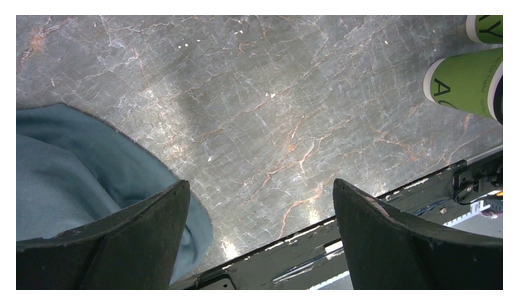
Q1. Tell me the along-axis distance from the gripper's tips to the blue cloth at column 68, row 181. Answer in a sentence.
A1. The blue cloth at column 68, row 181 lies ahead of the gripper tips, along the gripper axis, by 0.031 m.

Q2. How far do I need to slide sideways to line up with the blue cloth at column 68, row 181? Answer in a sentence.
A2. With respect to the gripper tips, the lateral displacement of the blue cloth at column 68, row 181 is 0.157 m left.

